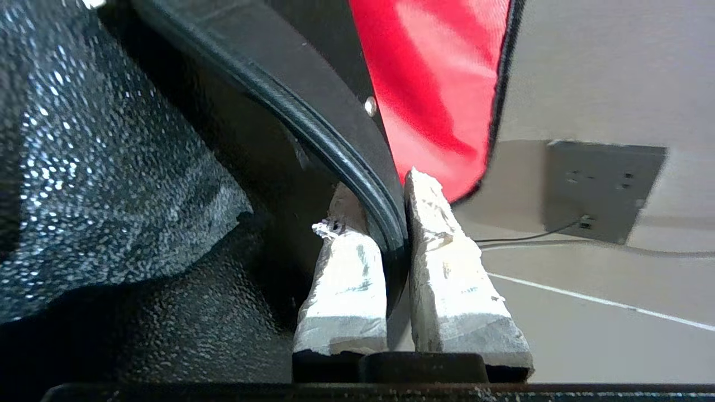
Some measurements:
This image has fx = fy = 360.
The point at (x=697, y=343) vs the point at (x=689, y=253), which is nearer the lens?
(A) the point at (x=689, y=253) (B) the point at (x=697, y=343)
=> (A) the point at (x=689, y=253)
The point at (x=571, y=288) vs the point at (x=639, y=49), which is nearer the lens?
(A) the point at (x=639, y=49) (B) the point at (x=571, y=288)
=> (A) the point at (x=639, y=49)
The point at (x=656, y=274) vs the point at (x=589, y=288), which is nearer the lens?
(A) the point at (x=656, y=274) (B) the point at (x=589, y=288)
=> (A) the point at (x=656, y=274)
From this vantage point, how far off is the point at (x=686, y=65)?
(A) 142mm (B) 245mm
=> (B) 245mm
